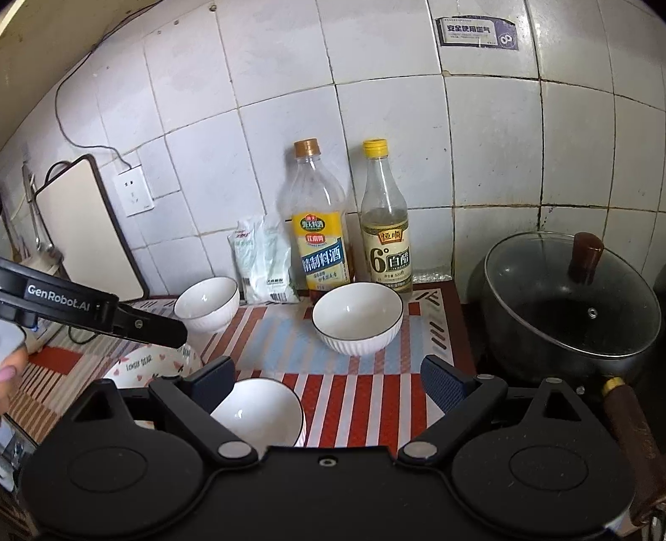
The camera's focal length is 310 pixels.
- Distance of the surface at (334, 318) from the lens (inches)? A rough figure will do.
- About 17in from the camera.
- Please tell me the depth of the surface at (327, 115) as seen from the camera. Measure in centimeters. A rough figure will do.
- Maybe 41cm.
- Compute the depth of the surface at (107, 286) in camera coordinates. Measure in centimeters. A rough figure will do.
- That's 62cm.
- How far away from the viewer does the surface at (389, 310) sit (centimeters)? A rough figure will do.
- Maybe 40cm.
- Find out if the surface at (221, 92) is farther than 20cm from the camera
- yes
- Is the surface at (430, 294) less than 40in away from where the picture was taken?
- yes
